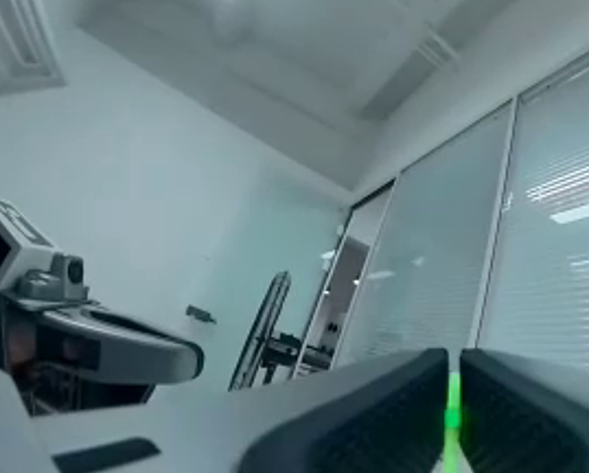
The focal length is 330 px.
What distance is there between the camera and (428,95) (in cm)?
235.1

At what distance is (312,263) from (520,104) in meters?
2.123

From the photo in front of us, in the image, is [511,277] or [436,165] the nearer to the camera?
[511,277]

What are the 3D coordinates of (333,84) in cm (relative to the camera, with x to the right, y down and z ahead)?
(32.7, -158.0, 331.5)

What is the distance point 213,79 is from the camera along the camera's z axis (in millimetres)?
3130

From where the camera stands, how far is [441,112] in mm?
1923

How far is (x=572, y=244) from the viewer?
2.179 ft

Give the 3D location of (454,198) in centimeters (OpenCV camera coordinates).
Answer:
(69.3, -16.5, 134.7)

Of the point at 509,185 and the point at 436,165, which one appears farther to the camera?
the point at 436,165

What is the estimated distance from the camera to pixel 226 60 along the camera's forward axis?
3.213m

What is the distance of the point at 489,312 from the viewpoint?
889 mm

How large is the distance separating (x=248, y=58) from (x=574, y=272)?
3.469 metres

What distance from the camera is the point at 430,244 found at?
139.6 cm

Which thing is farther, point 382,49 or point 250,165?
point 250,165

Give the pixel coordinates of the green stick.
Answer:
[454, 430]

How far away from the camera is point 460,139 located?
1.527 m

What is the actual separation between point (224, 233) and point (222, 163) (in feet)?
1.963

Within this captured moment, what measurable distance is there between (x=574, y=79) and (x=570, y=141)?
0.332 metres
